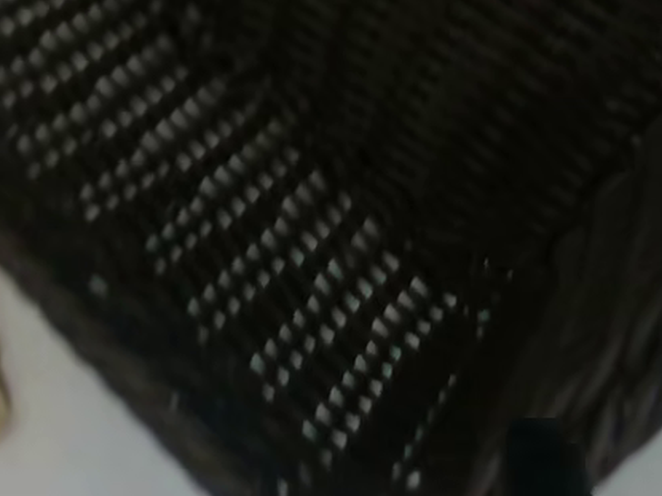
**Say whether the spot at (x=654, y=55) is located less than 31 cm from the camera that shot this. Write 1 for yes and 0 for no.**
1

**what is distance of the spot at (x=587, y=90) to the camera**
24.4 cm

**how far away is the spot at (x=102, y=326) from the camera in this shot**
23.9 cm

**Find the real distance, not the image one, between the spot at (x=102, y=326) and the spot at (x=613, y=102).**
13.8 cm

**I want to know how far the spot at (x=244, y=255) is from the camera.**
26.3 cm

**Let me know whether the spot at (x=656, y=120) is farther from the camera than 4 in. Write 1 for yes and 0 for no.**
1

